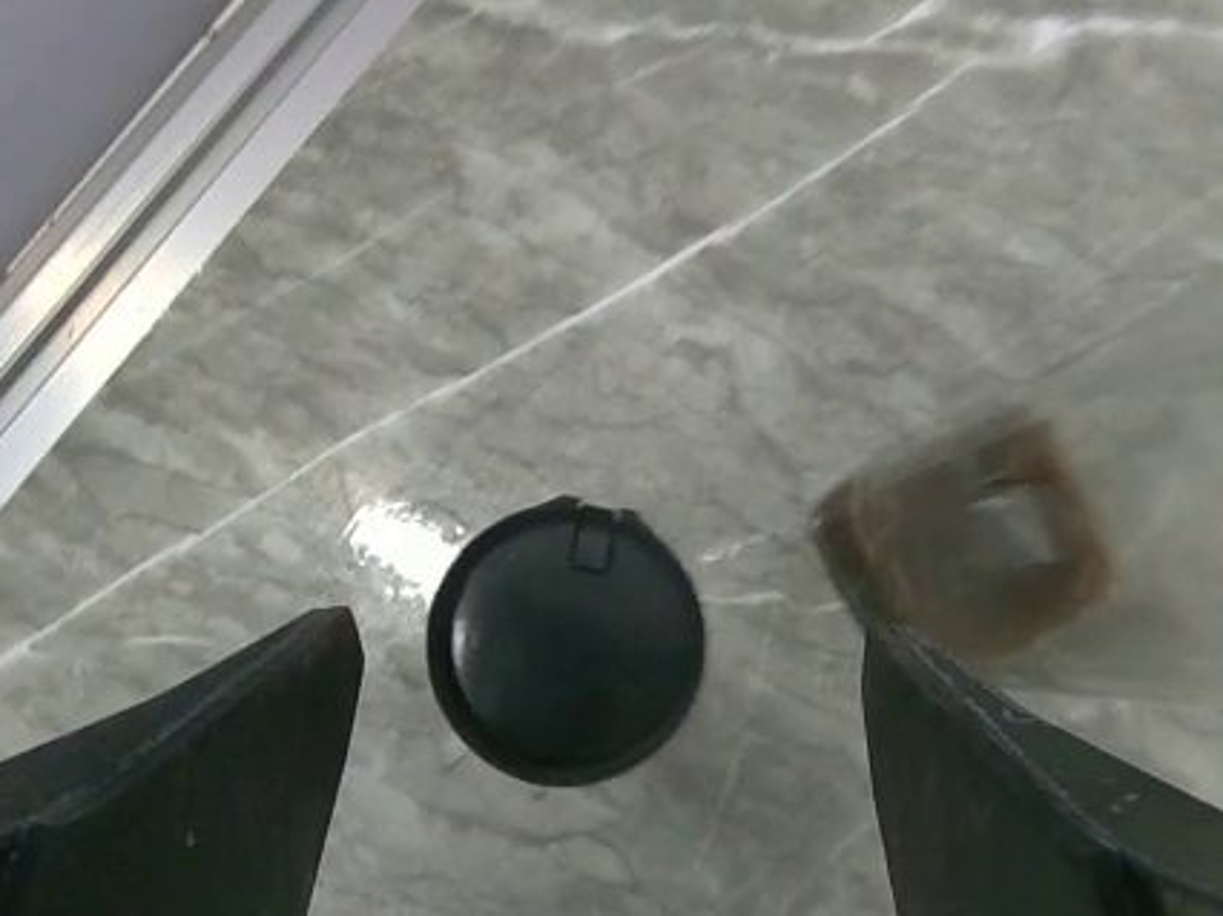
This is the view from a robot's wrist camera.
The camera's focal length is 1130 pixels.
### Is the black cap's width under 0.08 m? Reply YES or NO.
YES

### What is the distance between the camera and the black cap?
0.161 m

